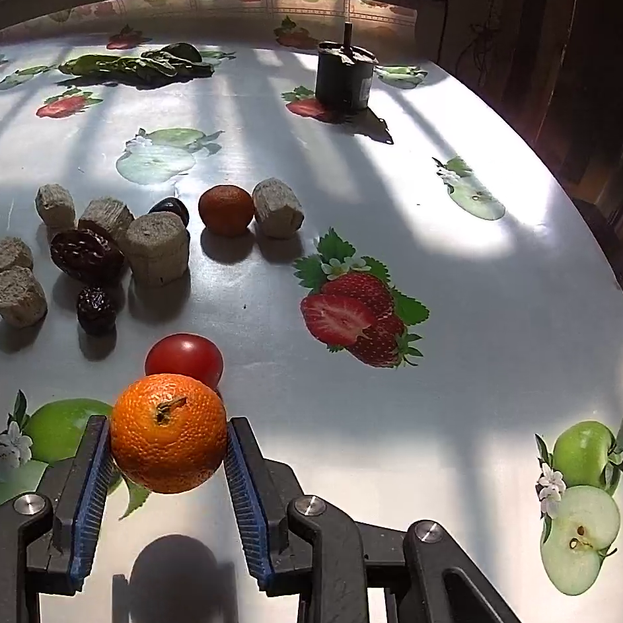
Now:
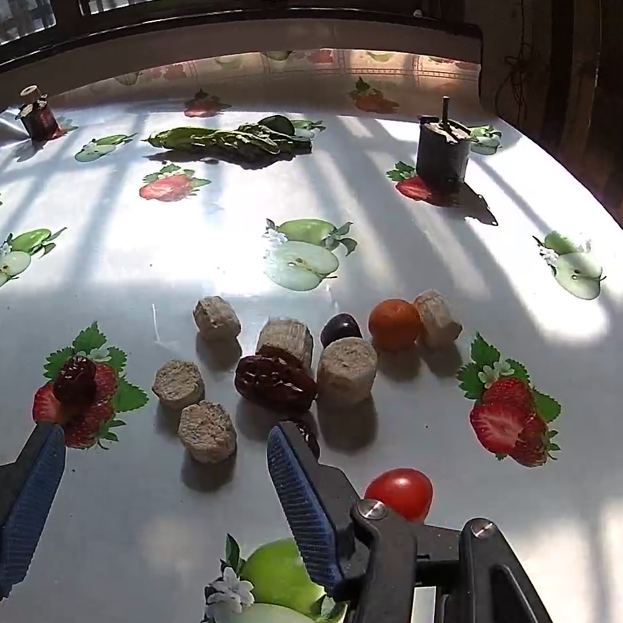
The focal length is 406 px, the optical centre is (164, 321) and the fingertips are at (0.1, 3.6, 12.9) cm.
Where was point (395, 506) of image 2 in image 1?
[176, 367]
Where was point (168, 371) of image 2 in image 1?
out of view
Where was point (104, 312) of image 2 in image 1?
out of view
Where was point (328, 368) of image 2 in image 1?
[129, 236]
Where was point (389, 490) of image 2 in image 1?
[171, 352]
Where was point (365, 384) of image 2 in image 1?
[168, 255]
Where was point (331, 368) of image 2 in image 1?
[131, 237]
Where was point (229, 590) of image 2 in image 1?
[11, 444]
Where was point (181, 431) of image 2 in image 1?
out of view
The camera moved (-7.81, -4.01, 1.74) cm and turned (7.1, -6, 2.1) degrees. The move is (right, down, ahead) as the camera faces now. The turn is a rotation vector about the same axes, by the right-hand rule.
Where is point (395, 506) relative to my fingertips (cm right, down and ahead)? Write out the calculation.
In image 1: (176, 367)
Lens distortion: too large to triangulate
Depth ≈ 13.7 cm
Right of the camera ≈ 9.7 cm
Down from the camera ≈ 7.7 cm
Offset = (right, down, depth) - fingertips = (9.7, 7.7, 13.7) - (0.1, 3.6, 12.9) = (9.6, 4.1, 0.8) cm
Would closing now pinch that exact spot? no
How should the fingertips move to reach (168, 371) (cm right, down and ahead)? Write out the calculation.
In image 1: out of view, so can't triangulate
Depth ≈ 22.2 cm
Right of the camera = (x - centre x) × depth / focal length = (168 - 164) × 22.2 / 406 = 0.2 cm
Down from the camera = (y - centre y) × depth / focal length = (371 - 321) × 22.2 / 406 = 2.7 cm
Offset = (right, down, depth) - fingertips = (0.2, 2.7, 22.2) - (0.1, 3.6, 12.9) = (0.1, -0.9, 9.3) cm
Would closing now pinch that exact spot? no
